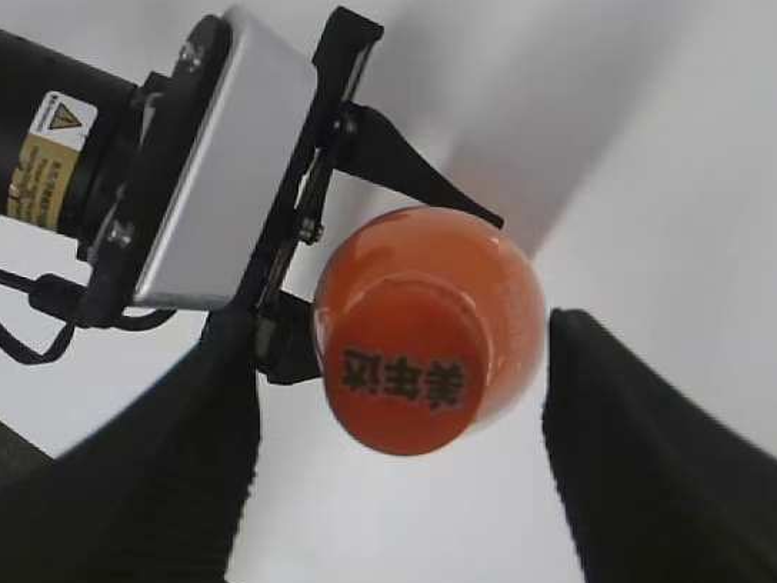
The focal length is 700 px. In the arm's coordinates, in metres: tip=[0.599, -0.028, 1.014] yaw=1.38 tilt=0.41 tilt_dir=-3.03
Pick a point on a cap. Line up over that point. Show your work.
Cap: at (400, 372)
Where the gripper would land: (403, 370)
Error right in the picture: about 0.000 m
Error up in the picture: about 0.000 m
Picture right, in the arm's axes = (cos(yaw), sin(yaw)) = (cos(1.38), sin(1.38)) = (0.190, 0.982)
Picture up, in the arm's axes = (-sin(yaw), cos(yaw)) = (-0.982, 0.190)
Move = error right * picture right + error up * picture up = 0.000 * (0.190, 0.982) + 0.000 * (-0.982, 0.190) = (0.000, 0.000) m
Goal = tip + move = (0.599, -0.028) + (0.000, 0.000) = (0.599, -0.028) m
Distance to move = sqrt(0.000^2 + 0.000^2) = 0.000 m
Already lined up (within 0.02 m)? 0.000 < 0.02, so yes
